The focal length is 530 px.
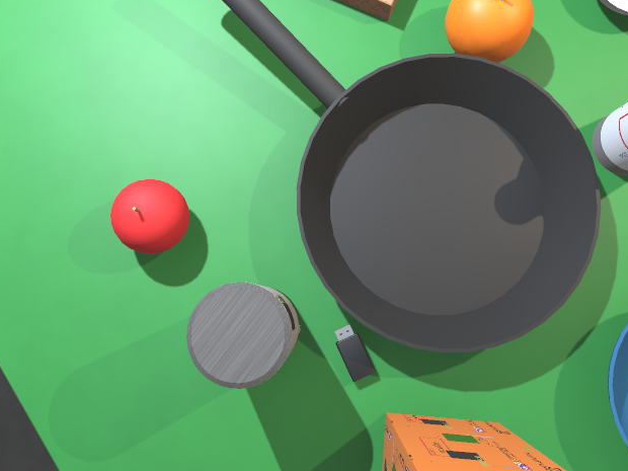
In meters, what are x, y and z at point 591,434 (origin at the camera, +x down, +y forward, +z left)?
(0.164, 0.430, -0.229)

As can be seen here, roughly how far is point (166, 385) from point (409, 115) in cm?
31.2

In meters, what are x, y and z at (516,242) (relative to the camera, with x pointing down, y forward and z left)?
(0.006, 0.447, -0.173)

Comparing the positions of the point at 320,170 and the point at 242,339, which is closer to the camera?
the point at 242,339

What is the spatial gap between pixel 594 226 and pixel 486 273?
0.298 feet

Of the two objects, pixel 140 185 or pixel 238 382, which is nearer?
pixel 238 382

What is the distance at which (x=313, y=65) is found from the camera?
0.422 metres

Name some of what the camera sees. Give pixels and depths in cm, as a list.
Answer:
- pan (440,194): 45.4 cm
- can (242,333): 32.7 cm
- plug (354,354): 43.3 cm

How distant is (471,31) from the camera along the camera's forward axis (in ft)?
1.377

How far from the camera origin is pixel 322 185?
44.3 cm

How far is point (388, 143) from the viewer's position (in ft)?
1.511

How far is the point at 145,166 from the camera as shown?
46.7 centimetres

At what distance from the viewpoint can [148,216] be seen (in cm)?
40.5

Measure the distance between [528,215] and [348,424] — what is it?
23.5cm

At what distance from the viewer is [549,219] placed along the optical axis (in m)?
0.445

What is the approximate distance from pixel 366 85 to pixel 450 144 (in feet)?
0.304

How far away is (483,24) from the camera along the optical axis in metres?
0.413
